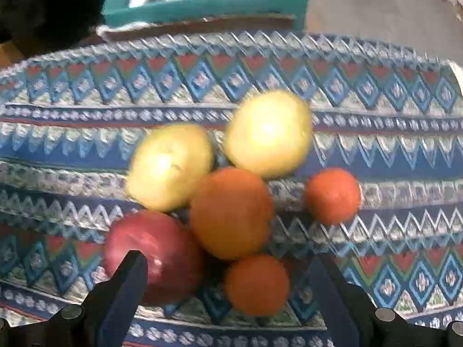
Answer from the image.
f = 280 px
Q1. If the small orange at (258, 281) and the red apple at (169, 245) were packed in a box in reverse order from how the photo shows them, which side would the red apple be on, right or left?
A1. Right.

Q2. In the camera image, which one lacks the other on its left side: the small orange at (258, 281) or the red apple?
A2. The red apple.

